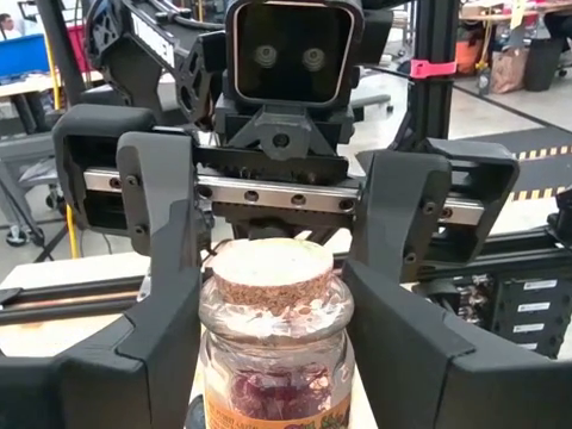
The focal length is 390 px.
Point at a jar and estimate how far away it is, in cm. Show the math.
Location: (277, 358)
Endpoints: (204, 335), (345, 332)
Span in pixels = sqrt((345 - 204)**2 + (335 - 332)**2) = 141 px
Actual span ~ 3.2 cm
Distance = focal length * actual span / span in pixels = 390 * 3.2 / 141 = 8.9 cm
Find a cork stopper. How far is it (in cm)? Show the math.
Location: (272, 272)
Endpoints: (213, 277), (330, 277)
Span in pixels = 330 - 213 = 117 px
Actual span ~ 2.6 cm
Distance = focal length * actual span / span in pixels = 390 * 2.6 / 117 = 8.7 cm
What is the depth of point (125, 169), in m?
0.150
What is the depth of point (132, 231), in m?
0.167
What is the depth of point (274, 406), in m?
0.082
